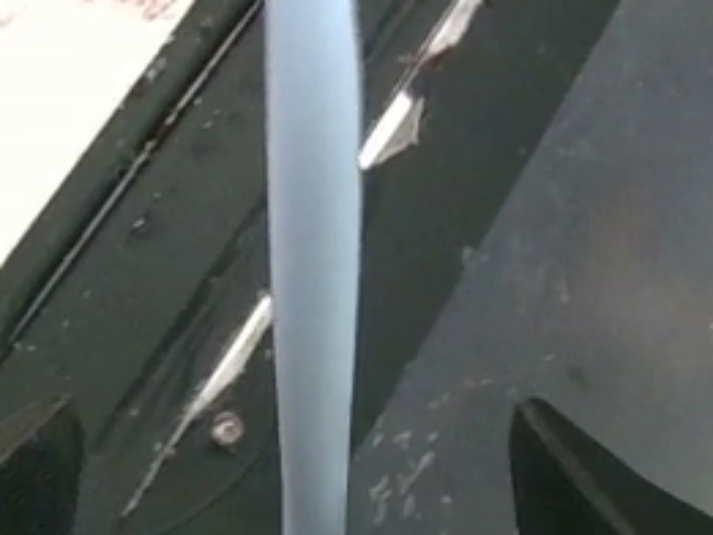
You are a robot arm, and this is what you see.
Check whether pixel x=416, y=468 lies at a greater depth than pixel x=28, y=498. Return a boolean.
True

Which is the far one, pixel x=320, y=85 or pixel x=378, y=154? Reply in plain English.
I'd go with pixel x=378, y=154.

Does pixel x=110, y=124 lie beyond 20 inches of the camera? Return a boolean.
False

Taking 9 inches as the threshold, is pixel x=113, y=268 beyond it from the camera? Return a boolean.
True

